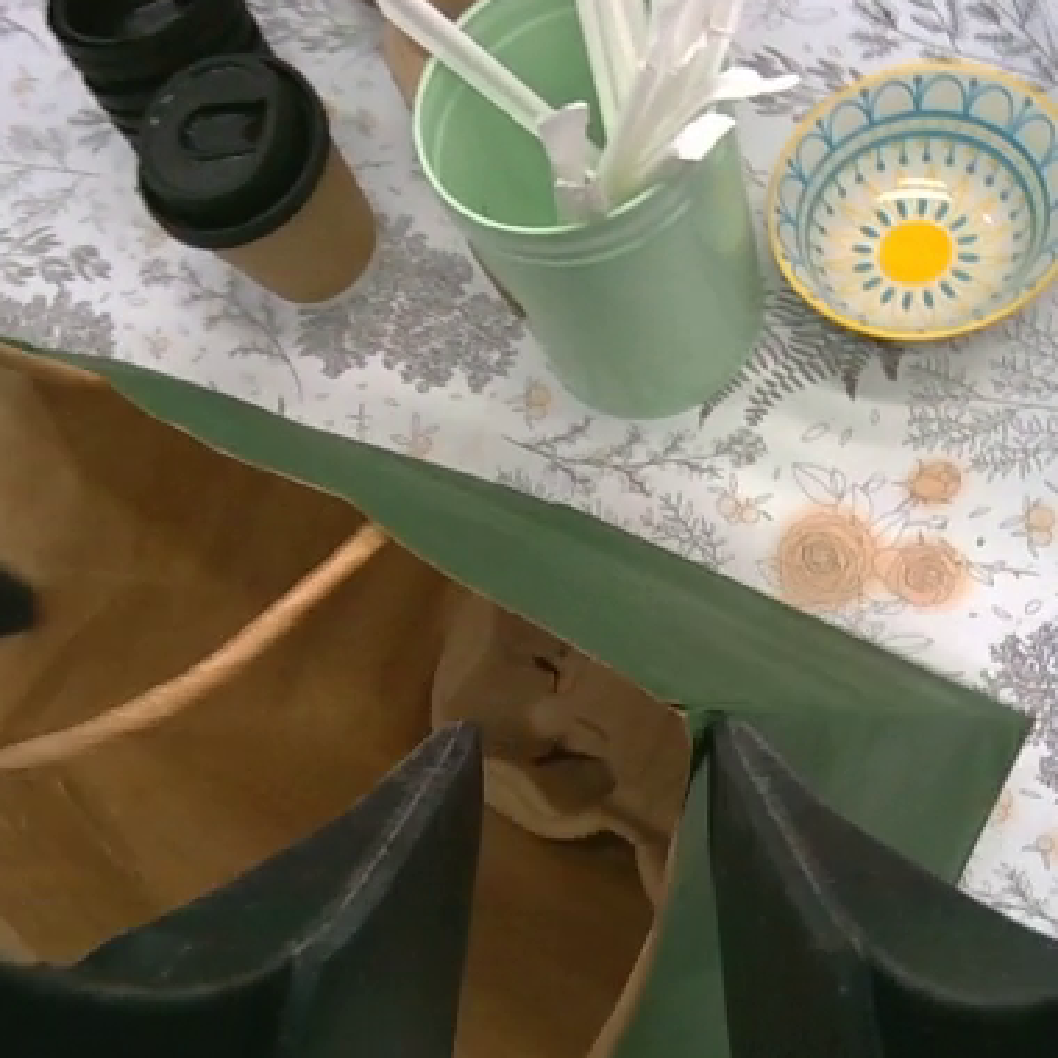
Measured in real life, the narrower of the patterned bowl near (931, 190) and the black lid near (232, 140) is the black lid.
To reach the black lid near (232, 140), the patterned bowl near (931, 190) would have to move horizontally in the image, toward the left.
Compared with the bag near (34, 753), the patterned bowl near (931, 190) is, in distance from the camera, farther.
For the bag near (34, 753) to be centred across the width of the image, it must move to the right.
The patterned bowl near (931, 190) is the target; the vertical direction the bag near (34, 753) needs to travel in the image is up.
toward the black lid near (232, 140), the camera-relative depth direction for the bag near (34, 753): farther
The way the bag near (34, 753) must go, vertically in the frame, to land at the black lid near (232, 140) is up.
